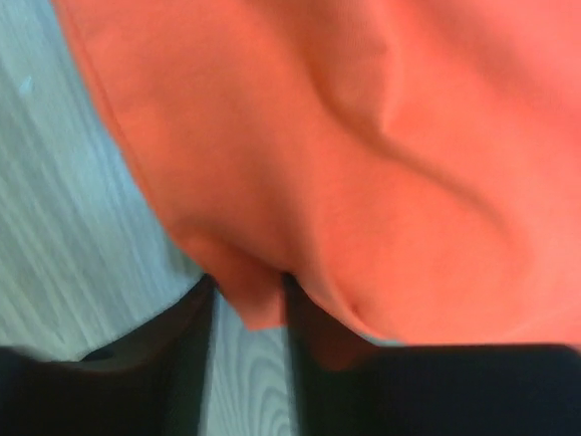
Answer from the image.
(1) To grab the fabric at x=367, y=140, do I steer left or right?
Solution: Right.
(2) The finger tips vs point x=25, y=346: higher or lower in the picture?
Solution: Higher.
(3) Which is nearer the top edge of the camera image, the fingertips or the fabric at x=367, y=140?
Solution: The fabric at x=367, y=140.
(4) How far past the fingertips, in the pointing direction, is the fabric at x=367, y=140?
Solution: 0.013 m.
